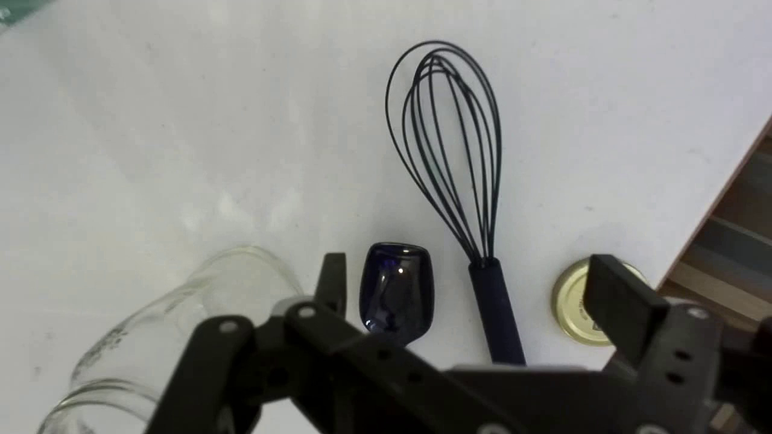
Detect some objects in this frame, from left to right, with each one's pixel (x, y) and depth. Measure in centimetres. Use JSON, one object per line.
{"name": "dark blue glossy object", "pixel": [397, 298], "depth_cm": 29.2}
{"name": "black whisk", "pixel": [422, 150], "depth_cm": 30.5}

